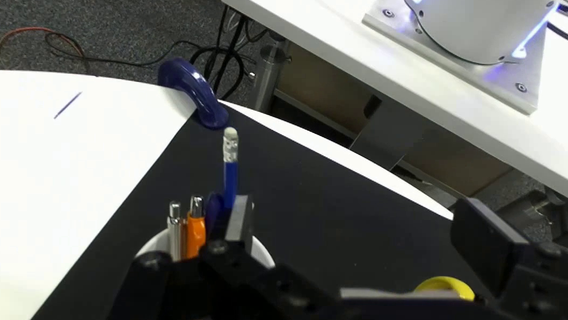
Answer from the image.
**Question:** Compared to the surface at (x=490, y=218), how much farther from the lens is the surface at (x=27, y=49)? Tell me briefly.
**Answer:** Close to 110.5 cm.

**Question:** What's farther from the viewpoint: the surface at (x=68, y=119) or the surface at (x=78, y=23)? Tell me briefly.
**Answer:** It would be the surface at (x=78, y=23).

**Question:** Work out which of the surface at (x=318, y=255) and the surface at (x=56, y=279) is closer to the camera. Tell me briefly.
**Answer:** Pretty sure it's the surface at (x=56, y=279).

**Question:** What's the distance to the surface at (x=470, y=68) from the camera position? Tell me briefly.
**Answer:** Roughly 48.6 cm from the viewpoint.

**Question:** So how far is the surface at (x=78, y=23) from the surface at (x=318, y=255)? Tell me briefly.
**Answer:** I'd say 141.7 cm.

